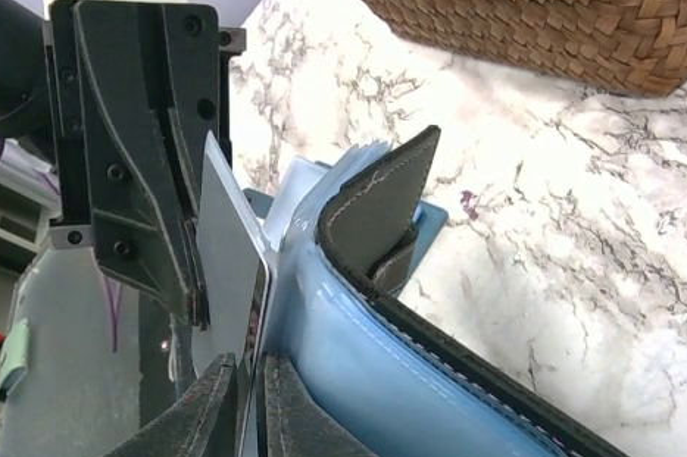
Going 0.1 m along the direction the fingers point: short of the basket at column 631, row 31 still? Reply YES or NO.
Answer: YES
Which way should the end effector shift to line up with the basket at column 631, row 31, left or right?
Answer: right
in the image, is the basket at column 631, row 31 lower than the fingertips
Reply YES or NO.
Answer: NO
